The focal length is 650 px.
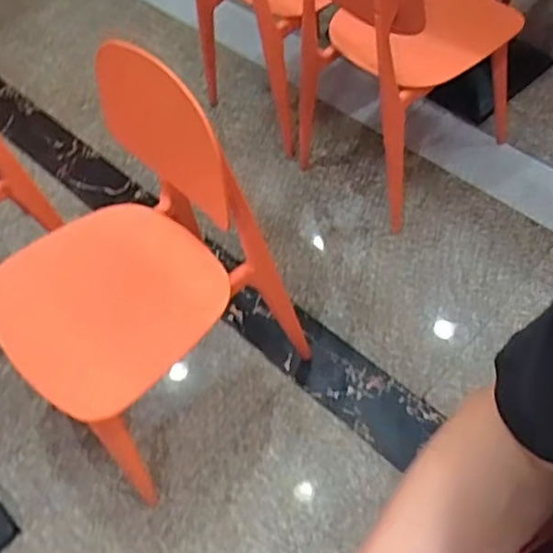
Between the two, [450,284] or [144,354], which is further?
[450,284]

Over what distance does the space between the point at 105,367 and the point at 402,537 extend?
0.927 meters

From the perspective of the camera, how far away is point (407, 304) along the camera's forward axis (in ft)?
5.534

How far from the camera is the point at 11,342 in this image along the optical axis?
1226 millimetres

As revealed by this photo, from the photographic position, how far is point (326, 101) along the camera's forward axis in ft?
7.065

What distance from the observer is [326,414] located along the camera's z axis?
1.517 m

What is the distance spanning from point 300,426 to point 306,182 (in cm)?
76.2

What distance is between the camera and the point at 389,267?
1.752 metres

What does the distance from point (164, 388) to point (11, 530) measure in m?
0.428

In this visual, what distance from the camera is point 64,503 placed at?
148.1 centimetres

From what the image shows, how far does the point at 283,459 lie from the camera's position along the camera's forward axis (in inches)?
58.48

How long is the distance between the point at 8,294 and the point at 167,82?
0.528 m

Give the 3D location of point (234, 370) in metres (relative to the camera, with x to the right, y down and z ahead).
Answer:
(-0.102, 0.229, 1.610)

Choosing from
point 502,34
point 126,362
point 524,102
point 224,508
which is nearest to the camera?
point 126,362

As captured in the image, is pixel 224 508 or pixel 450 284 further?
pixel 450 284

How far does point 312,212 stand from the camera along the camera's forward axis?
1.885 metres

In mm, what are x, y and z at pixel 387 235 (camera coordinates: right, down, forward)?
(310, -114, 1805)

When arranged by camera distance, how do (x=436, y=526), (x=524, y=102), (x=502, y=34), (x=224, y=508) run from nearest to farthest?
(x=436, y=526)
(x=224, y=508)
(x=502, y=34)
(x=524, y=102)

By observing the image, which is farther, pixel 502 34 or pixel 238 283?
pixel 502 34

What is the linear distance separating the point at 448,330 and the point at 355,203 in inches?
18.68

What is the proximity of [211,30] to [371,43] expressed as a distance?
2.461ft

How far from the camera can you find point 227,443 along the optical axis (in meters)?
1.520

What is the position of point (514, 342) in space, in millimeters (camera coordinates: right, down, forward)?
(142, 39, 381)
